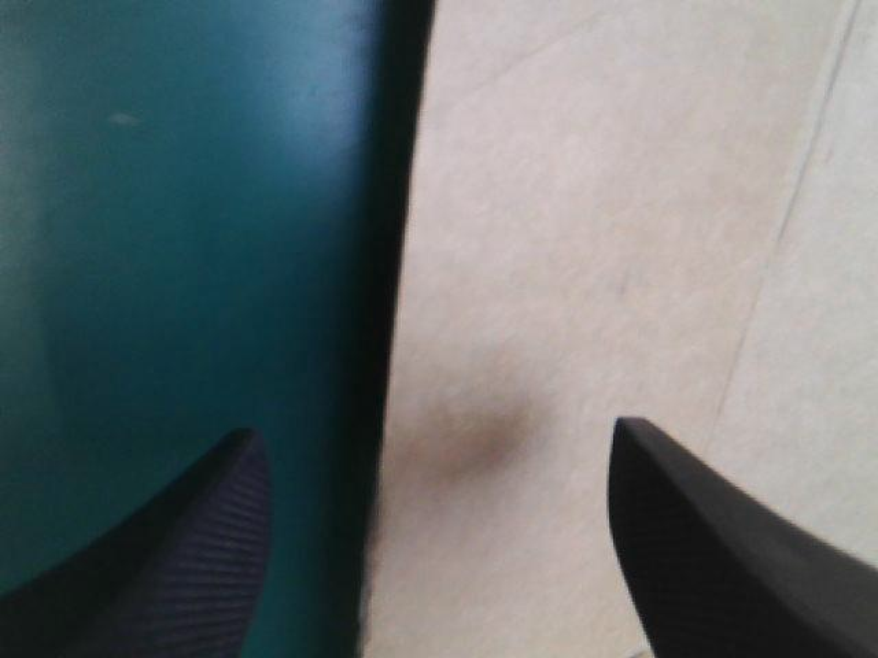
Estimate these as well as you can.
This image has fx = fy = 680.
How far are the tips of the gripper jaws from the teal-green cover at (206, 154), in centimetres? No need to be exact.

Approximately 7 cm

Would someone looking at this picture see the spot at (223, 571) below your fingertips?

Yes

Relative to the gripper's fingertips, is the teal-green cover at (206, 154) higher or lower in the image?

Higher

